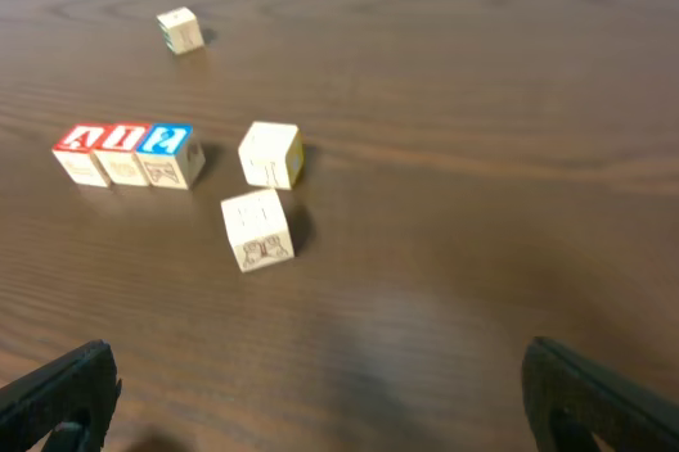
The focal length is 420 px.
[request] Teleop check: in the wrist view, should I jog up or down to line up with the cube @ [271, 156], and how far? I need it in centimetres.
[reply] 0.2 up
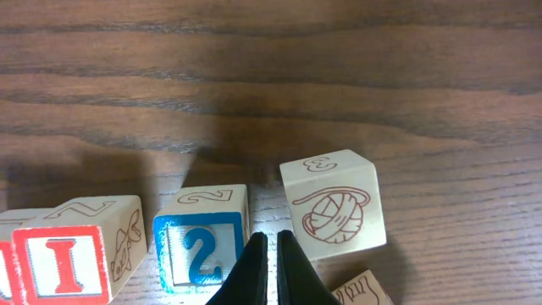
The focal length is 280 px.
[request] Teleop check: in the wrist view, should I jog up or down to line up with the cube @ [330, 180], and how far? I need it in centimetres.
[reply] 2.6 up
